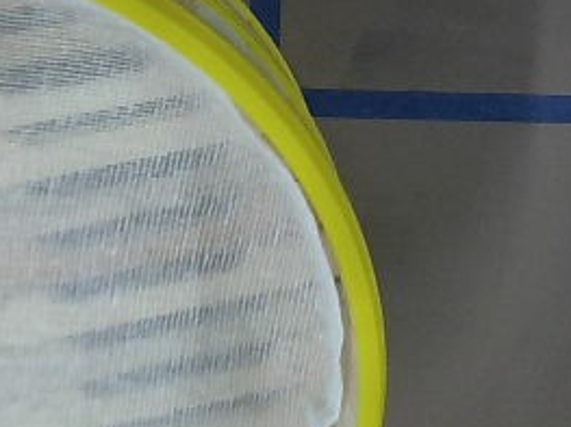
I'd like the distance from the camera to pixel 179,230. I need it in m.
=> 0.258 m or so.
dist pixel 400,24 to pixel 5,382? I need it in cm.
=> Around 16.4 cm, point to point.
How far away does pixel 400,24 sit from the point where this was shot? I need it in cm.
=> I'd say 33.1 cm.
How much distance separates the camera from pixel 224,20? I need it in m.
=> Approximately 0.245 m.
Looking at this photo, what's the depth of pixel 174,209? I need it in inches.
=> That's 10.1 in.
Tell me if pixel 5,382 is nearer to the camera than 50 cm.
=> Yes.
